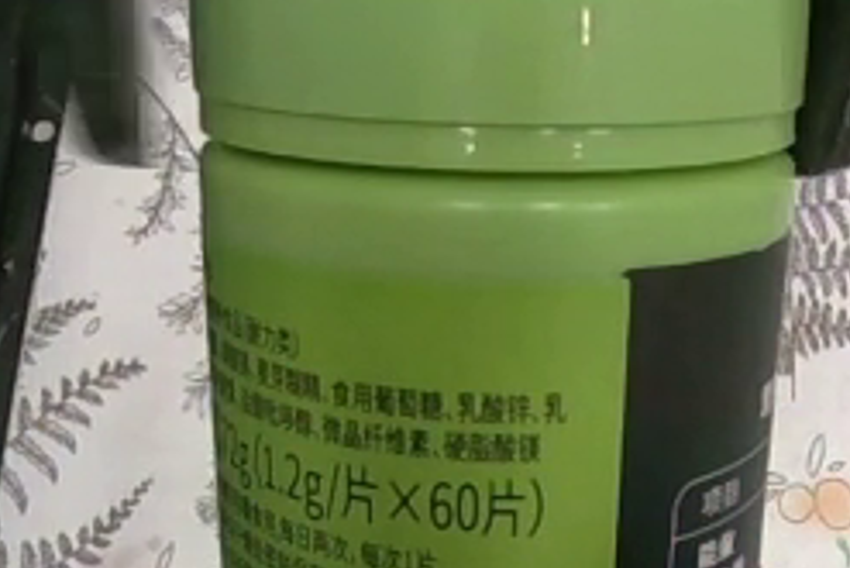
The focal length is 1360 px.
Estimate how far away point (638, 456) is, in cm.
10.0
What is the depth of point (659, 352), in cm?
9.8
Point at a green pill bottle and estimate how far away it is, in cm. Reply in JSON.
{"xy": [500, 108], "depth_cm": 8.9}
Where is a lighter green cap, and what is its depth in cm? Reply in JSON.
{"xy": [380, 22], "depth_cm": 8.8}
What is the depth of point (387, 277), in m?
0.094
